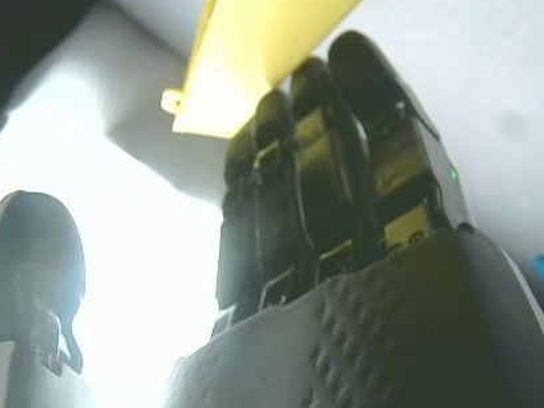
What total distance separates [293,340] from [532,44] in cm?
17.2

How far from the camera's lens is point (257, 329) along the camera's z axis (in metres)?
0.082

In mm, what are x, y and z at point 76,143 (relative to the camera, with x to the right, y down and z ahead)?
(-193, -60, 422)

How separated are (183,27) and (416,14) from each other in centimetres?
24.2

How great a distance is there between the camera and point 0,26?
47.8 centimetres

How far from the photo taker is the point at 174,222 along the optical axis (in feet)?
1.333

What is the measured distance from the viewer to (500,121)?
8.92 inches

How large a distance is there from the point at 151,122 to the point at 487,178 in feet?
1.013

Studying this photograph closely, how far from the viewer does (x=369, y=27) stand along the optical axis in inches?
9.37

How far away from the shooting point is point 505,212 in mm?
282

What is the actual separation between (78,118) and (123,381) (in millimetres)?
258

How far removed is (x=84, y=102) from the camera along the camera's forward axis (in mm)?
437

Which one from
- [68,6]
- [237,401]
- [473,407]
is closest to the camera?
[473,407]

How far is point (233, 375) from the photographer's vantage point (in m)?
0.080

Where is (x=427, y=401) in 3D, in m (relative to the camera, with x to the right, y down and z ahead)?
(0.020, 0.026, 0.056)

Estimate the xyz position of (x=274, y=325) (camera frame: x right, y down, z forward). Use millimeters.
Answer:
(0, 23, 80)

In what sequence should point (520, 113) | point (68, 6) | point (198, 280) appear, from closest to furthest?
point (520, 113) → point (198, 280) → point (68, 6)

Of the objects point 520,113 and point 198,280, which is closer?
point 520,113

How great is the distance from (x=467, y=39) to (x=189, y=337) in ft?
1.004

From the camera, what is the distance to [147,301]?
15.08 inches

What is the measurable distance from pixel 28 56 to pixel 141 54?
126mm
